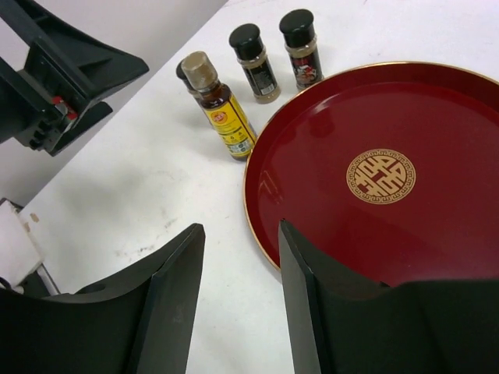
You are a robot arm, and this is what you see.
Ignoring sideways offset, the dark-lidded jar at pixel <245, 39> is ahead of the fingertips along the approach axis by 29.9 centimeters.
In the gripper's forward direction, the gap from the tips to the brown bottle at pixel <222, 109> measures 20.7 centimeters.
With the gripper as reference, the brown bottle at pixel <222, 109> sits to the left.
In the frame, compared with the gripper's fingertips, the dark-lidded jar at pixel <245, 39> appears higher.
